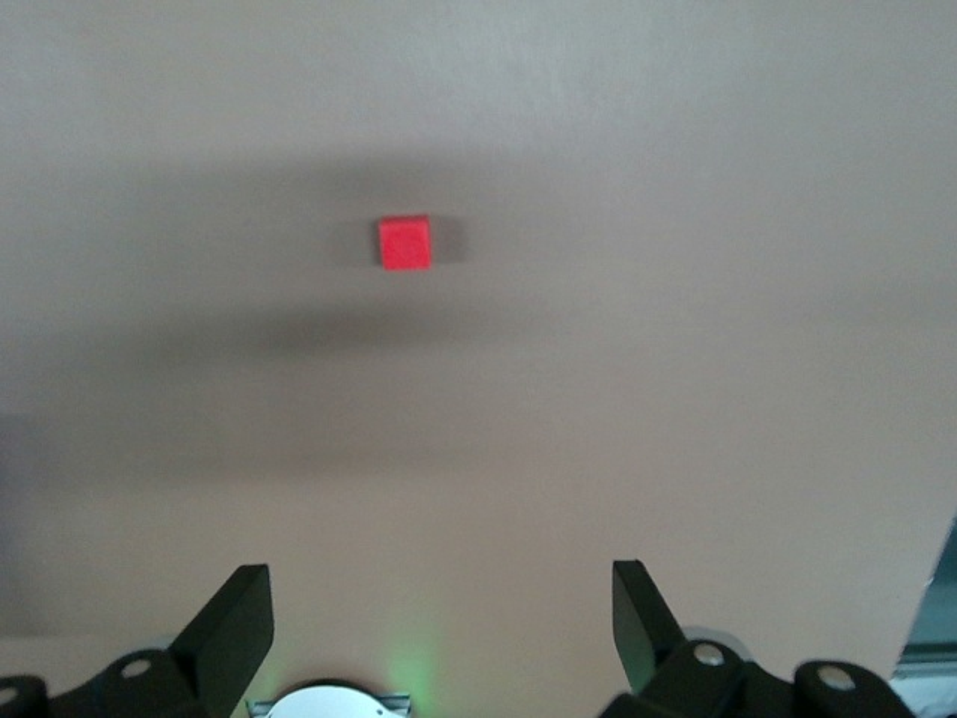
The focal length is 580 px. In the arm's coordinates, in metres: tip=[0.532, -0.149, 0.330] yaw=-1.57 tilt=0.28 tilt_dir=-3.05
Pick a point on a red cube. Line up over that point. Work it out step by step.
Red cube: at (404, 244)
Where the gripper would land: (453, 276)
Gap right in the picture ~ -0.035 m
Gap up in the picture ~ 0.034 m
Picture right, in the arm's axes = (cos(yaw), sin(yaw)) = (cos(-1.57), sin(-1.57)) = (0.001, -1.000)
Picture up, in the arm's axes = (-sin(yaw), cos(yaw)) = (1.000, 0.001)
Move = gap right * picture right + gap up * picture up = -0.035 * (0.001, -1.000) + 0.034 * (1.000, 0.001) = (0.034, 0.035) m
Goal = tip + move = (0.532, -0.149) + (0.034, 0.035) = (0.566, -0.114) m
Distance to move = sqrt(0.034**2 + 0.035**2) = 0.049 m
Already lined up (within 0.02 m)? 0.049 >= 0.02, so no
